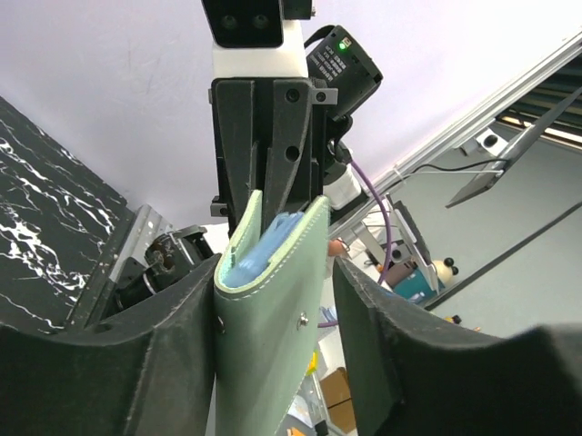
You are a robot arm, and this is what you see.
**Of pixel column 550, row 194 and pixel column 535, row 33, which lies nearer to the camera? Answer in a sentence.**
Of pixel column 550, row 194 and pixel column 535, row 33, the one in front from the camera's view is pixel column 535, row 33.

**Of the card holder at column 274, row 364 and pixel column 164, row 361, which lies nearer to the camera? Answer in a sentence.**
Of the card holder at column 274, row 364 and pixel column 164, row 361, the one in front from the camera's view is pixel column 164, row 361.

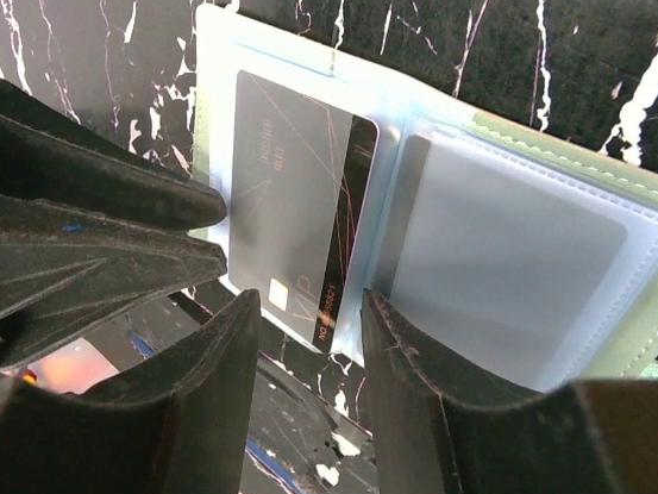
**Of pixel column 501, row 151 and the dark card at column 290, row 188, which lies nearer to the camera? Answer in a sentence.**
Of pixel column 501, row 151 and the dark card at column 290, row 188, the one in front from the camera's view is pixel column 501, row 151.

**Of pixel column 417, row 361 and pixel column 198, row 244, which lies nearer to the camera? Answer in a sentence.**
Of pixel column 417, row 361 and pixel column 198, row 244, the one in front from the camera's view is pixel column 417, row 361.

